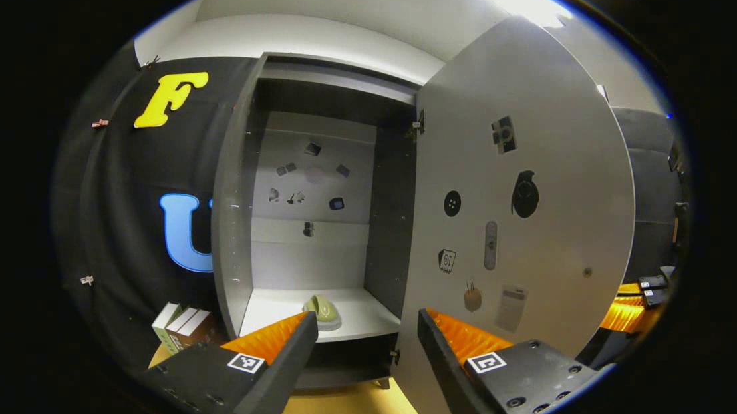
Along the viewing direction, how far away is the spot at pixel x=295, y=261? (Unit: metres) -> 0.601 m
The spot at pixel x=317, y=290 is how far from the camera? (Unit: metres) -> 0.619 m
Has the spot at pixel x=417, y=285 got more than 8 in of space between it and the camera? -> yes
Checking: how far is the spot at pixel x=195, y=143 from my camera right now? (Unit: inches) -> 22.9 in
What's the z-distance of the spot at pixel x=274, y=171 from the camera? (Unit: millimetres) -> 592 mm
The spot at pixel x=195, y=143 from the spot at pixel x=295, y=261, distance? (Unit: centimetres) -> 63.7 cm
